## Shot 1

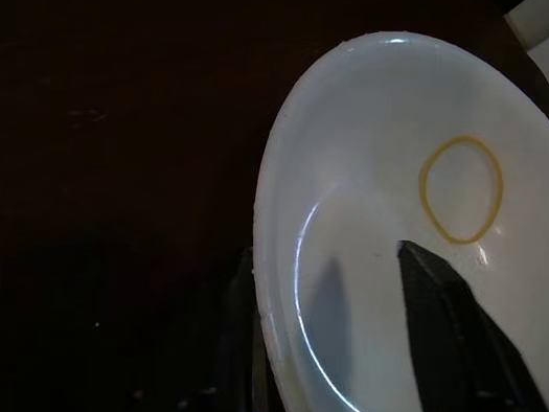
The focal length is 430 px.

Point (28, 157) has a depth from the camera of eleven centimetres.
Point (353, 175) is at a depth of fifteen centimetres.
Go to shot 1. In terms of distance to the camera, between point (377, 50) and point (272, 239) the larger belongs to point (377, 50).
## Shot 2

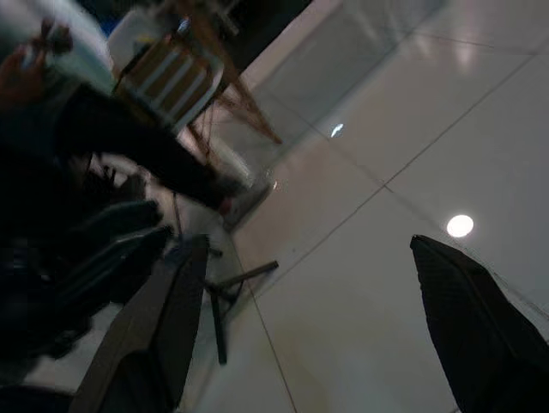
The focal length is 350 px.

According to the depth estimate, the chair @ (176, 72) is one hundred twenty-one centimetres from the camera.
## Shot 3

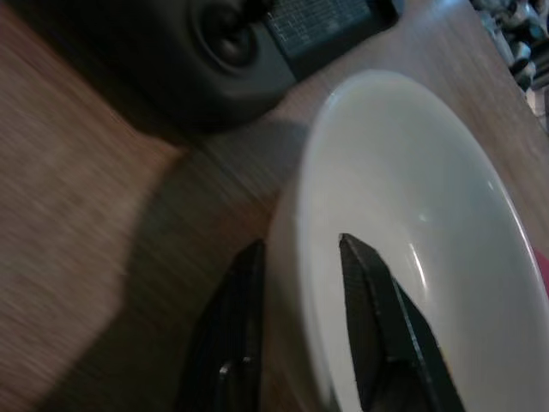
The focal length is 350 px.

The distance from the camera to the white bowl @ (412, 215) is eighteen centimetres.
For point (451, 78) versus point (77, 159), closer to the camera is point (77, 159).
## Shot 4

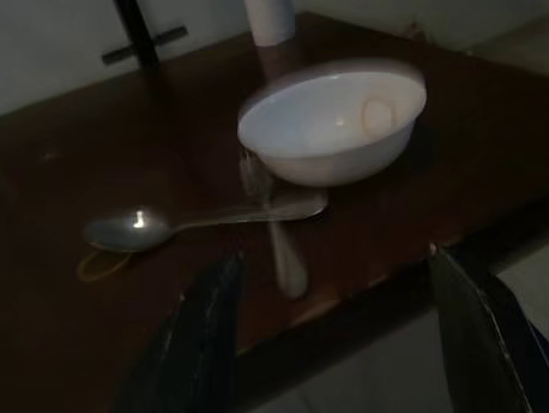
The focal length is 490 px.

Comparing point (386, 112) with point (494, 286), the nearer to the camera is point (494, 286).
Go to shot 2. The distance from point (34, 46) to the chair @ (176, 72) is forty-one centimetres.
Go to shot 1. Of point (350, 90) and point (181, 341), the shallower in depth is point (181, 341).
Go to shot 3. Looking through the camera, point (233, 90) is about ten centimetres away.
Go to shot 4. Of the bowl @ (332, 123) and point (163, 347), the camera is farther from the bowl @ (332, 123).
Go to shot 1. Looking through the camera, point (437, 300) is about eight centimetres away.
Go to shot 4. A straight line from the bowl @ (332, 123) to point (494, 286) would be thirty-three centimetres long.
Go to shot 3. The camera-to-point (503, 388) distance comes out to fifteen centimetres.
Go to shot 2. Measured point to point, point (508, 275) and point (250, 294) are seventy-two centimetres apart.
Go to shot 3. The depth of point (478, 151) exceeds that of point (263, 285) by nine centimetres.
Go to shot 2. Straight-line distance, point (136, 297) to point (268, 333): one hundred one centimetres.
